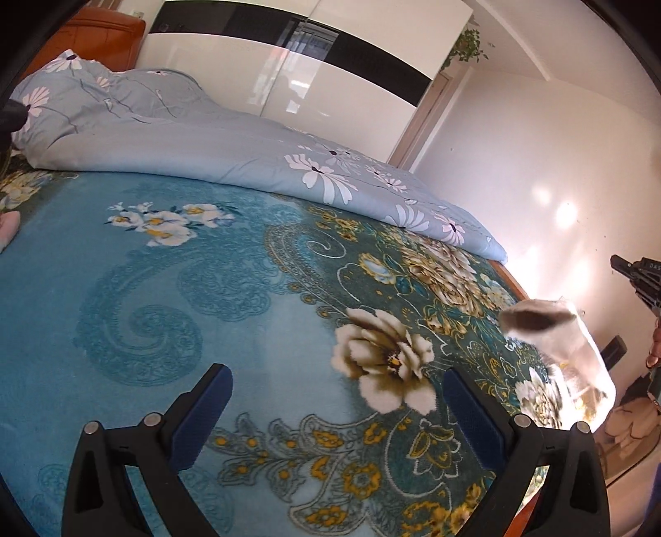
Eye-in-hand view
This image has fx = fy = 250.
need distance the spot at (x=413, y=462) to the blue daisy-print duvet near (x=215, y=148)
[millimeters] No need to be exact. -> 690 mm
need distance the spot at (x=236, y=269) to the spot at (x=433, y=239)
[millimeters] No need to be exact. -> 668 mm
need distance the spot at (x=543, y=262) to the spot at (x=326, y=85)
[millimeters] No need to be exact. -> 2137 mm
